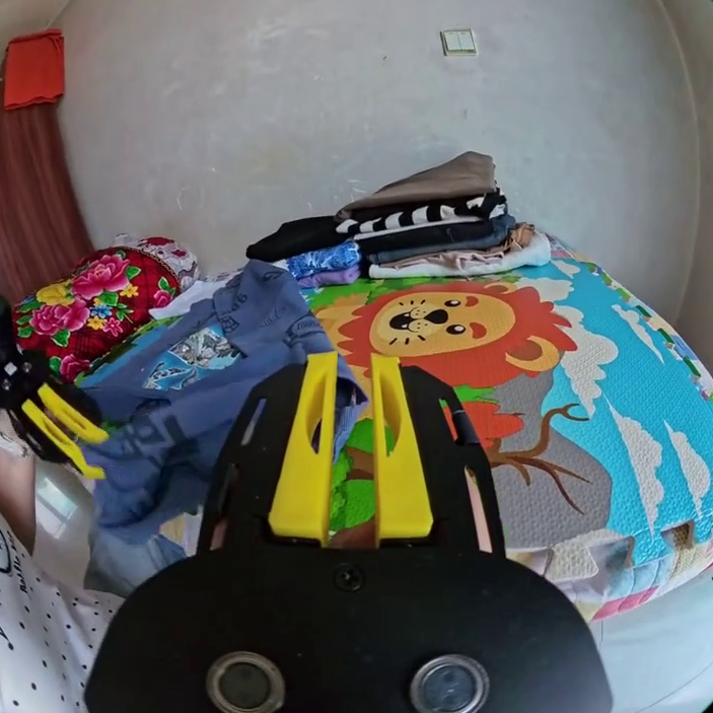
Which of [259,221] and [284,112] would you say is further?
[259,221]

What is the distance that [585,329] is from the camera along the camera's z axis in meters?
0.354

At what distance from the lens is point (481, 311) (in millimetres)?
462

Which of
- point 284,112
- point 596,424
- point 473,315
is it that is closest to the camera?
point 596,424

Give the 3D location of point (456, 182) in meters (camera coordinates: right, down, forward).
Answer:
(0.236, -0.406, 0.574)

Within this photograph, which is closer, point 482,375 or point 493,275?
point 482,375

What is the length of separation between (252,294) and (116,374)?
0.424m

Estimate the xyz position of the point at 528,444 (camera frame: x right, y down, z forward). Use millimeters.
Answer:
(167, 84, 240)

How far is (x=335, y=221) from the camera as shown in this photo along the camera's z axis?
71.6 centimetres

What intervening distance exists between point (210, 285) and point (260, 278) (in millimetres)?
474

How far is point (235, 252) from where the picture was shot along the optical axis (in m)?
1.102

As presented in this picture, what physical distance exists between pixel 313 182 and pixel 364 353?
0.777 m

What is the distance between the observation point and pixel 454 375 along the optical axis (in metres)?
0.347

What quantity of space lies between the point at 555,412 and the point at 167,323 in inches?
40.00

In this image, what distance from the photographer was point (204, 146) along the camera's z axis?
0.836m

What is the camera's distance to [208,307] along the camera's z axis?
77.4 centimetres

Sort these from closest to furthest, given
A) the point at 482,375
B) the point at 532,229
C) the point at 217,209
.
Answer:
the point at 482,375
the point at 532,229
the point at 217,209

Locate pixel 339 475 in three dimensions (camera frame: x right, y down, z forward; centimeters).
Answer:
(-1.7, 11.6, 26.6)

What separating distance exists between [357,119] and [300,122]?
0.636 ft

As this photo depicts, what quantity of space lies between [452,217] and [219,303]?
0.664 metres

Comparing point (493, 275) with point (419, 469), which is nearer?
point (419, 469)

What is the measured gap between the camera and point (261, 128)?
0.784 metres

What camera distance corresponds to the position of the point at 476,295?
1.717ft
